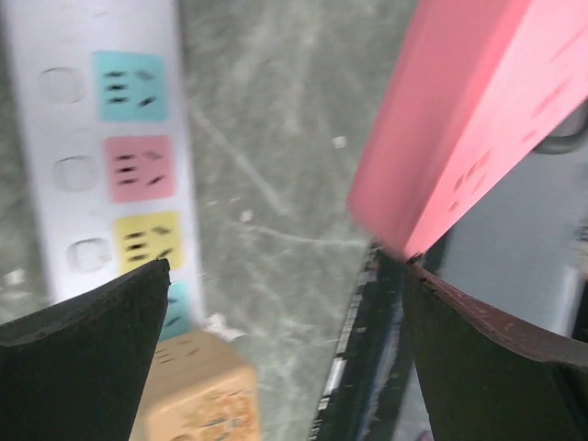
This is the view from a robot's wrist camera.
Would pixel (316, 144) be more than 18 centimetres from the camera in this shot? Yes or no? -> Yes
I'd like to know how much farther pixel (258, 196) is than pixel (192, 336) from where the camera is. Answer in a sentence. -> It's 6.5 centimetres deeper.
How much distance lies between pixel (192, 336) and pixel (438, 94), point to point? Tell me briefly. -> ~18.7 centimetres
